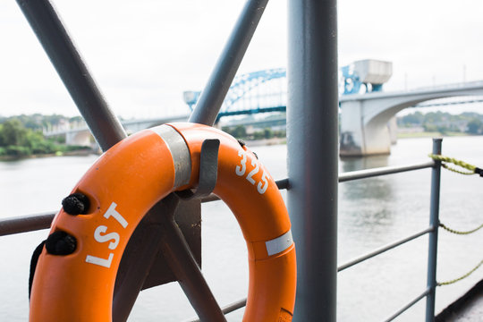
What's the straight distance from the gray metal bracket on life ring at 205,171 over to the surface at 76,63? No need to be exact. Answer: The 3D distance between the gray metal bracket on life ring at 205,171 and the surface at 76,63 comes to 30 cm.
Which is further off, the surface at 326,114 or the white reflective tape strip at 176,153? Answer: Given the surface at 326,114 and the white reflective tape strip at 176,153, the farther one from the lens is the surface at 326,114.
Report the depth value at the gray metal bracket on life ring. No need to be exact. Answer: The camera depth at the gray metal bracket on life ring is 114 cm.
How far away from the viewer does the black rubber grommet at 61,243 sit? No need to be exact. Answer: From the lens, the black rubber grommet at 61,243 is about 101 cm away.
